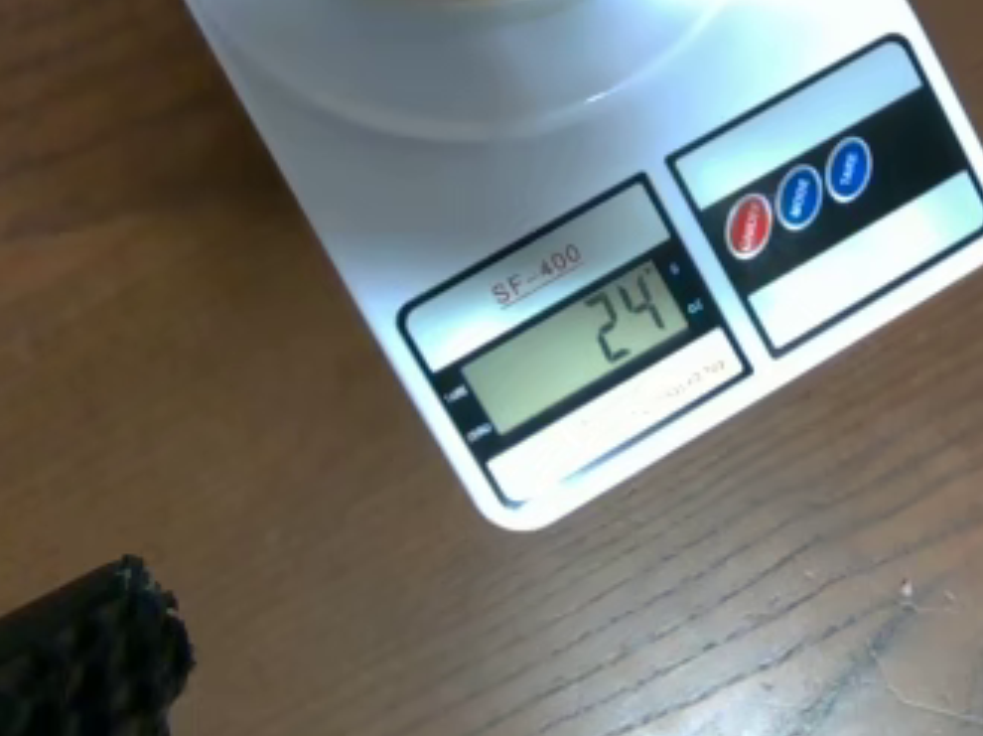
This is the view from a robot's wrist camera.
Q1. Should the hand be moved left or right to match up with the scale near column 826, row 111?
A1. right

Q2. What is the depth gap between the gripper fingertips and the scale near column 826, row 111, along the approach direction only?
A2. 0.161m

